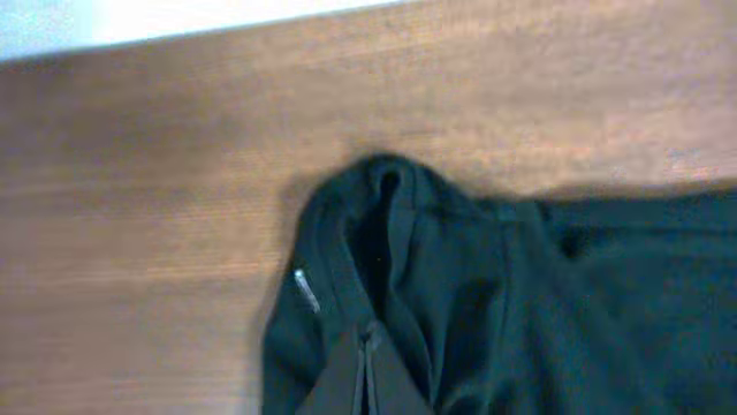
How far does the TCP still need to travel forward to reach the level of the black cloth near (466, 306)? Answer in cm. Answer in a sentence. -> Ignoring sideways offset, the black cloth near (466, 306) is ahead of the fingertips along the approach axis by 7.8 cm.
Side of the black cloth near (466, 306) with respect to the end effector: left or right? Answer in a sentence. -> Measured against the claw, the black cloth near (466, 306) lies right.
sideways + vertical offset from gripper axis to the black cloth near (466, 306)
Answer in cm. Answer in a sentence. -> The in-plane displacement from the gripper axis to the black cloth near (466, 306) amounts to 5.0 cm right and 5.6 cm down.
